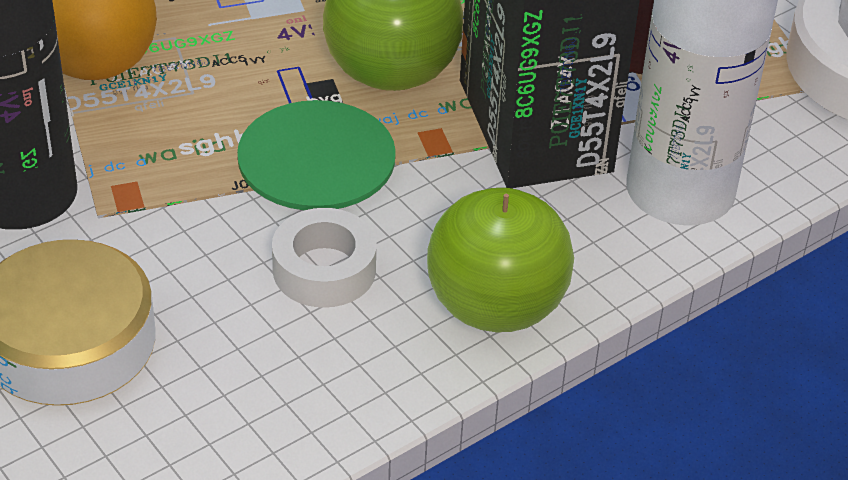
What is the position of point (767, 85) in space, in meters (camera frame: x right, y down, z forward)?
(0.200, -0.090, 1.047)

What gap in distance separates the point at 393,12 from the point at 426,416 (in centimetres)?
23.9

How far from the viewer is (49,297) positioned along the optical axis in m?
0.862

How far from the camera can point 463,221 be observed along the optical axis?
870 mm

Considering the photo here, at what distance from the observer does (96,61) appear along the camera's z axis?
3.262ft

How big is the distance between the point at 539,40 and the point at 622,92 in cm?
6.6

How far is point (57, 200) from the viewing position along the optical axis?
3.099 feet

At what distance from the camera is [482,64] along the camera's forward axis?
38.73 inches

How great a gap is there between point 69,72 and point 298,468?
29.5cm

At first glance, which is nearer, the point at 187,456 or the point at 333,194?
the point at 187,456

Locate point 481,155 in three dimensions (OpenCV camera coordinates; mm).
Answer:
(32, -47, 998)

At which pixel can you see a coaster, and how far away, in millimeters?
(316,155), 984 millimeters

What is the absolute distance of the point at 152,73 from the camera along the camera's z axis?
1.035m

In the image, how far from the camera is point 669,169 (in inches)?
37.02

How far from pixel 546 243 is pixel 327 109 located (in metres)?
0.200

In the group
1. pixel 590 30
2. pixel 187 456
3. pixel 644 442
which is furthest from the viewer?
pixel 644 442

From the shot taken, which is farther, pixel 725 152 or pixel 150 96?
pixel 150 96

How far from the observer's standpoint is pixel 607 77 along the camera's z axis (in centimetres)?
93.7
